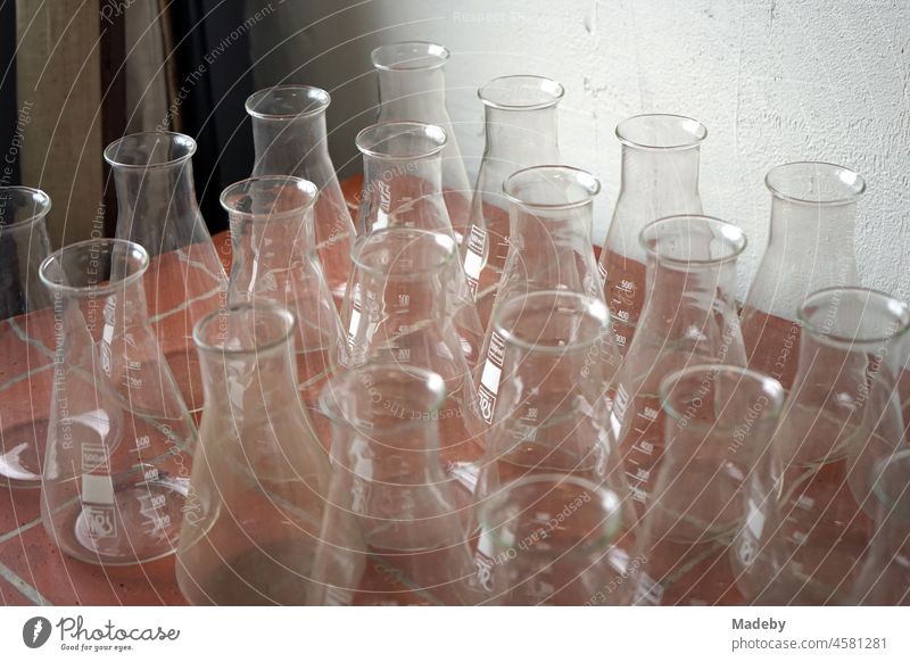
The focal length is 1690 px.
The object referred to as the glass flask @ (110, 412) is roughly 17.4 centimetres long.
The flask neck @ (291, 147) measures 4.6 centimetres across.
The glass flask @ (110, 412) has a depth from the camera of 90.5 centimetres.
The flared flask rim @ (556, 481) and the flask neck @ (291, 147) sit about 29.7 centimetres from each other.
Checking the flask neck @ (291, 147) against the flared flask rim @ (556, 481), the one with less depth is the flared flask rim.
